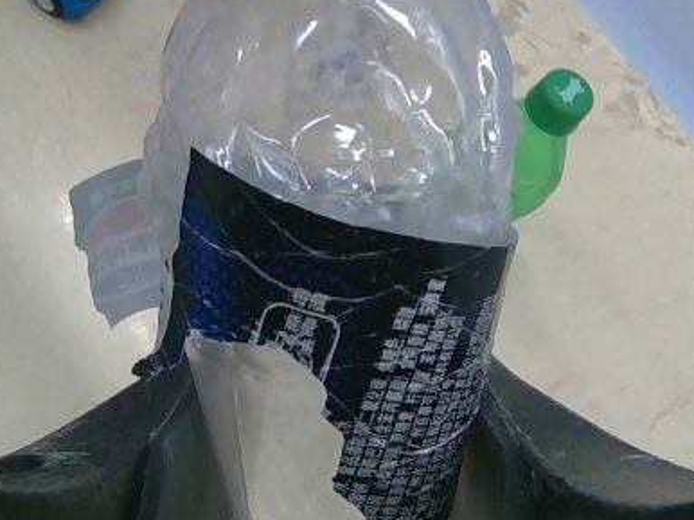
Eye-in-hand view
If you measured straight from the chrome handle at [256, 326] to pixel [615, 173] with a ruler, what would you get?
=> Not found
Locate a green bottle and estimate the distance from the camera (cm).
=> [540, 139], 37.6 centimeters
